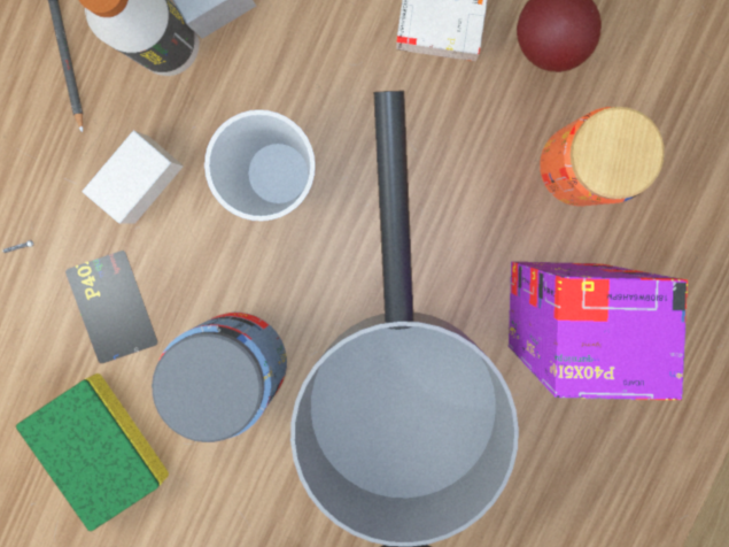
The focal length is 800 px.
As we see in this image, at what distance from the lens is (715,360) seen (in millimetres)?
679

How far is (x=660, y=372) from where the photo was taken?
47.9cm

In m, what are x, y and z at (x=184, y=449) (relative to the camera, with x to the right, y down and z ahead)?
(-0.155, 0.152, 0.701)

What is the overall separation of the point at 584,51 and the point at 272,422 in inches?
15.74

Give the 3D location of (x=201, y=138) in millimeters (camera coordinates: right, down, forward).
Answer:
(-137, -114, 684)

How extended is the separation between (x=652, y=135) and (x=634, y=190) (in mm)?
40

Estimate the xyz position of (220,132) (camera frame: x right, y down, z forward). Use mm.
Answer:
(-104, -102, 587)

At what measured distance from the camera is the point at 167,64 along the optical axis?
25.38 inches

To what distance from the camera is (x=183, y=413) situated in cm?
58.0

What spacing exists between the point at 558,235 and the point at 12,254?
465 mm

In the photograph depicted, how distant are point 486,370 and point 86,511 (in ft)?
1.15

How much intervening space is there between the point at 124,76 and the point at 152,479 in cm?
33.6

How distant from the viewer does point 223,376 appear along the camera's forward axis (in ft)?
1.89

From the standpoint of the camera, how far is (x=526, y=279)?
59.9 cm

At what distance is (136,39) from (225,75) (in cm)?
11.9

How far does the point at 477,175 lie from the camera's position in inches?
26.65

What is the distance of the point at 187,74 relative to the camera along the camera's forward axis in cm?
68.1

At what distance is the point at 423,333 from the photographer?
26.89 inches
